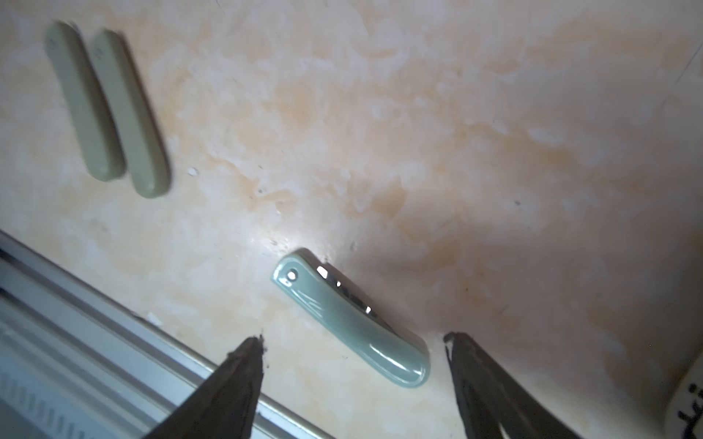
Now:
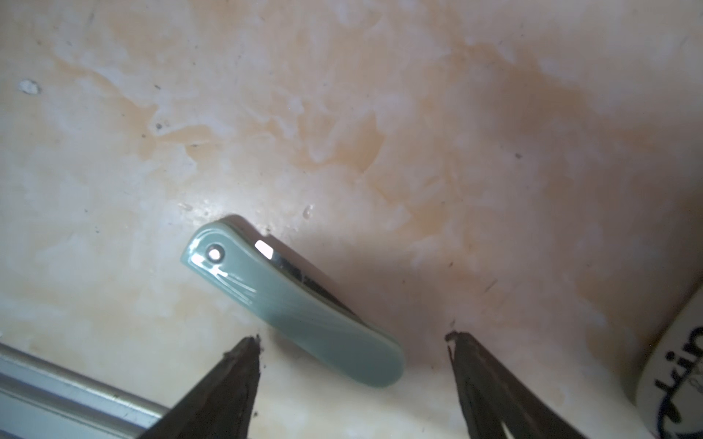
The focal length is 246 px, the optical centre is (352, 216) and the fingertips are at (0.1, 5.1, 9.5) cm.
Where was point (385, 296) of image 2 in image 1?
[412, 313]
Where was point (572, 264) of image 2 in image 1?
[580, 295]
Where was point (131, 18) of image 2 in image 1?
[249, 128]
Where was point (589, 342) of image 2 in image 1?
[609, 370]
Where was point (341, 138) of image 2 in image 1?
[376, 194]
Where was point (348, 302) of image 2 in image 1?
[384, 316]
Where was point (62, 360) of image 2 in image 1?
[193, 345]
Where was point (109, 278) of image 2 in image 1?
[224, 290]
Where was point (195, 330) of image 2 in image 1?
[275, 330]
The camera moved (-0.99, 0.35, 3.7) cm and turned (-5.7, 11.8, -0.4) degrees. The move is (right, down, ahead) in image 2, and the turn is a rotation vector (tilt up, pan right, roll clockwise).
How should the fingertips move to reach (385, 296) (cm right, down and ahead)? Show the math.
In image 1: (412, 313)
Lens distortion: small
Without the rotation = (412, 313) rotated by (5.7, -11.8, 0.4) degrees = (359, 284)
Disparity in x = 359 − 385 = -26 px
Pixels from centre = 359 − 352 = 7 px
Depth = (focal length × move right − pixels from centre × move ahead) / disparity = (246 × (-0.99) − 7 × 3.7) / (-26) = (-243.54 − 25.9) / (-26) = -269.44 / (-26) = 10.4 cm
Right of the camera ≈ 1.4 cm
Down from the camera ≈ 3.2 cm
Offset = (right, down, depth) − fingertips = (1.4, 3.2, 10.4) − (0.1, 5.1, 9.5) = (1.3, -1.9, 0.9) cm
Would closing now pinch that exact spot? no
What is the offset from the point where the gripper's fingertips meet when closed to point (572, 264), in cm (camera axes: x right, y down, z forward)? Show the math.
In image 1: (580, 295)
Lens distortion: small
Without the rotation = (580, 295) rotated by (5.7, -11.8, 0.4) degrees = (496, 261)
Disparity in x = 496 − 572 = -76 px
Pixels from centre = 496 − 352 = 144 px
Depth = (focal length × move right − pixels from centre × move ahead) / disparity = (246 × (-0.99) − 144 × 3.7) / (-76) = (-243.54 − 532.8) / (-76) = -776.34 / (-76) = 10.2 cm
Right of the camera = (x − centre x) × depth / focal length = (572 − 352) × 10.2 / 246 = 9.1 cm
Down from the camera = (y − centre y) × depth / focal length = (264 − 216) × 10.2 / 246 = 2.0 cm
Offset = (right, down, depth) − fingertips = (9.1, 2.0, 10.2) − (0.1, 5.1, 9.5) = (9.0, -3.1, 0.7) cm
Would closing now pinch that exact spot? no
